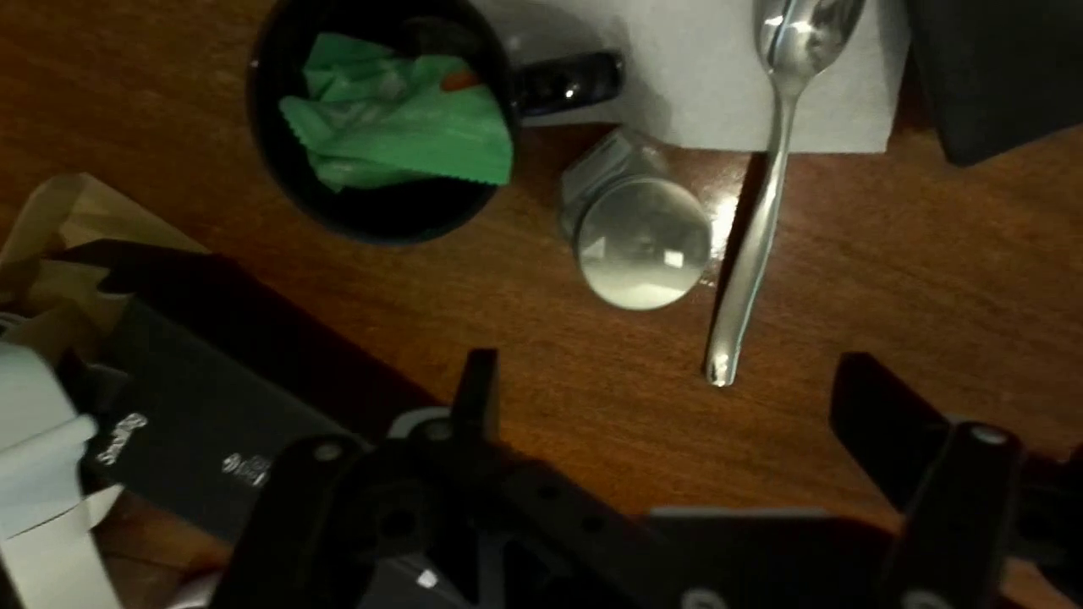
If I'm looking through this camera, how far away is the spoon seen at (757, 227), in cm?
That's 29 cm.
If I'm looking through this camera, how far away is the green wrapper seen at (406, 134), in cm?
That's 19 cm.
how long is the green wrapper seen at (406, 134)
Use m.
It's about 0.07 m long.
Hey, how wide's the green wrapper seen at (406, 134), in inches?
roughly 2 in
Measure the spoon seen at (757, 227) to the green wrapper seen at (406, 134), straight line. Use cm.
Roughly 17 cm in a straight line.
